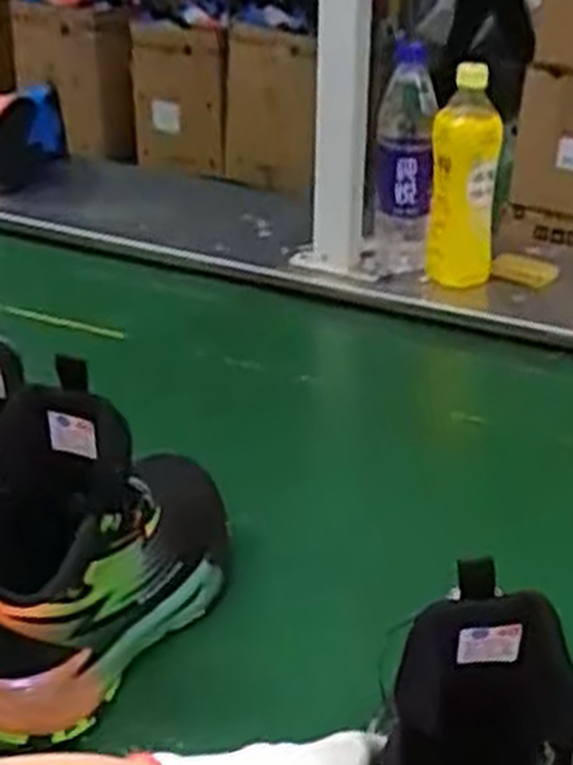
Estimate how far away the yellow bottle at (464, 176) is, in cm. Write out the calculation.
Edge pixels: (471, 61), (458, 291)
Actual size ~ 24.1 cm
Apparent size = sqrt((471 - 458)**2 + (291 - 61)**2) = 230 px
Focal length ~ 1070 px
Distance from the camera = focal length * actual size / apparent size = 1070 * 24.1 / 230 = 112.1 cm
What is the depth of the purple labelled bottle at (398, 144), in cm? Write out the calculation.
Edge pixels: (412, 39), (395, 275)
Actual size ~ 25.3 cm
Apparent size = sqrt((412 - 395)**2 + (275 - 39)**2) = 237 px
Distance from the camera = focal length * actual size / apparent size = 1070 * 25.3 / 237 = 114.2 cm
